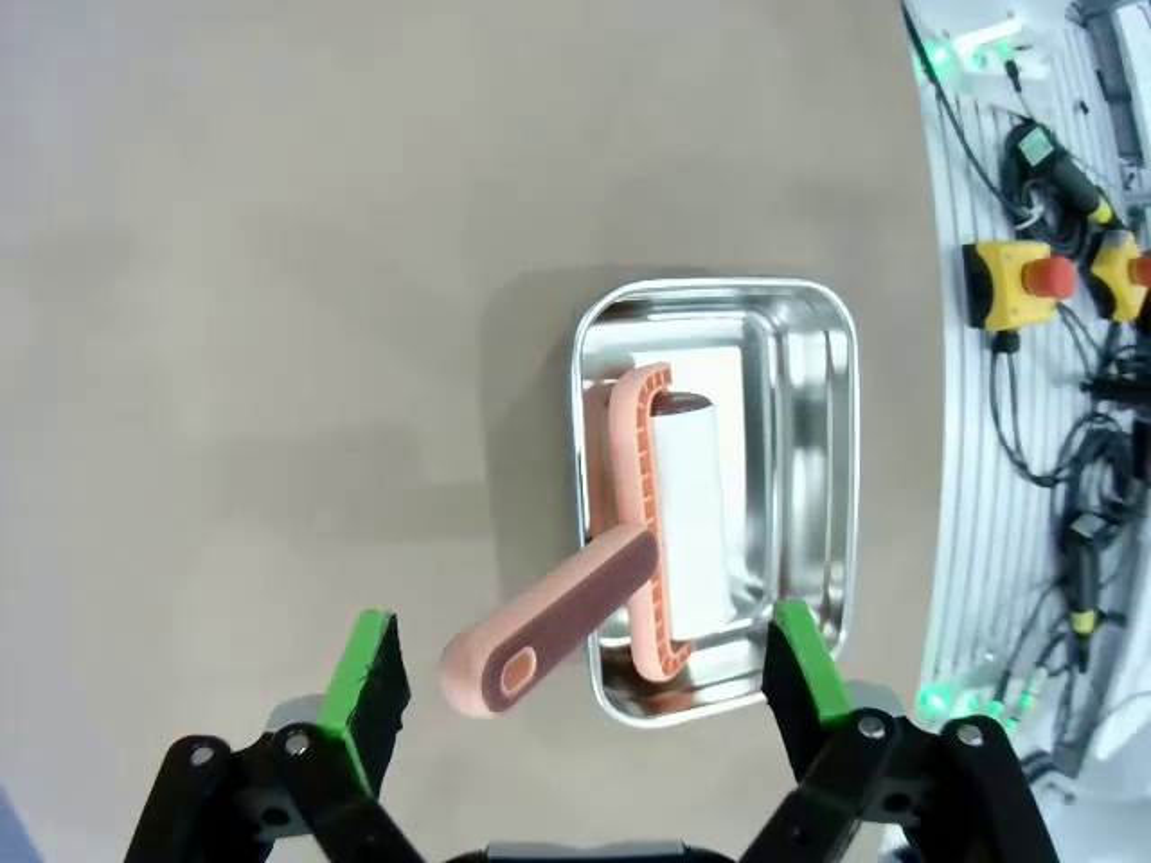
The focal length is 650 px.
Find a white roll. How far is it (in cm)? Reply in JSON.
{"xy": [686, 441], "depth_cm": 26.0}
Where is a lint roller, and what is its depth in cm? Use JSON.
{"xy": [621, 561], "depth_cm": 21.7}
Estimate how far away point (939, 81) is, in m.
0.482
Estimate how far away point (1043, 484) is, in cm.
57.9
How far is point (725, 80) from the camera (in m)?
0.289
